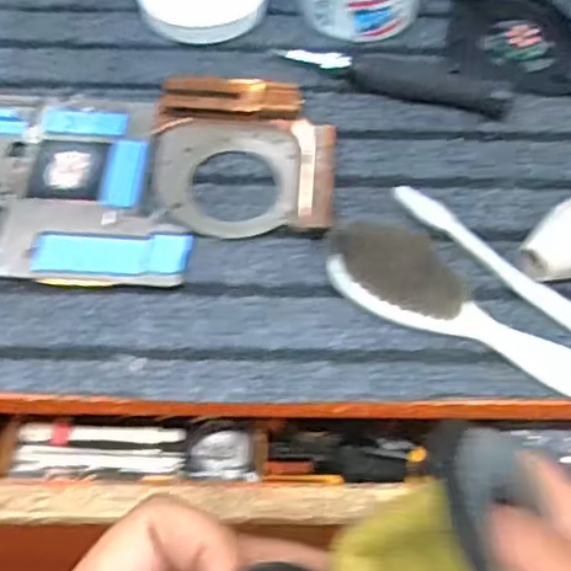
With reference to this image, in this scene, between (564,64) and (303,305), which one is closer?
(303,305)

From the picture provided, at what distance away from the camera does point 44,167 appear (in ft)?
1.35

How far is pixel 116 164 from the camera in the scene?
41.3cm

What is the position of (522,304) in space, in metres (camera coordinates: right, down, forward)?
(0.117, 0.009, 0.375)

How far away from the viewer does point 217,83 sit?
450 mm

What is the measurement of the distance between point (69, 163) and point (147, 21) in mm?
121

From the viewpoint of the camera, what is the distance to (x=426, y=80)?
0.45m

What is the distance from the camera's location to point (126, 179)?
0.41m

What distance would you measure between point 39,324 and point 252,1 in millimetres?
250

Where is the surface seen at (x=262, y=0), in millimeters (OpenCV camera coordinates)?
(-15, -182, 481)

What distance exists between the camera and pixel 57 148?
419mm

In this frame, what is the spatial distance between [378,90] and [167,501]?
0.30m

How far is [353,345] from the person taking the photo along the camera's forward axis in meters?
0.36

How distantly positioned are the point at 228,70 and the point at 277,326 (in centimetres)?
17.8

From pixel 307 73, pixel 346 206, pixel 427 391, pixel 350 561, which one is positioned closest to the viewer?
pixel 350 561

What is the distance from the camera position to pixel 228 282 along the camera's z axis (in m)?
0.38

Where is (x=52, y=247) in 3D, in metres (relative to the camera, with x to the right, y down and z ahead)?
(-0.119, -0.019, 0.385)

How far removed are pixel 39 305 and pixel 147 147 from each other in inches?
4.29

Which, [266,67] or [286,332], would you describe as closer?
[286,332]

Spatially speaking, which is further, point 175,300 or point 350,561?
point 175,300

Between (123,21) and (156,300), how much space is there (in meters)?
0.21

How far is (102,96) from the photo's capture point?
0.45 meters

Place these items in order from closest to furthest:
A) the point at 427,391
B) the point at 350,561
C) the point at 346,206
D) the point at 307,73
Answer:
1. the point at 350,561
2. the point at 427,391
3. the point at 346,206
4. the point at 307,73
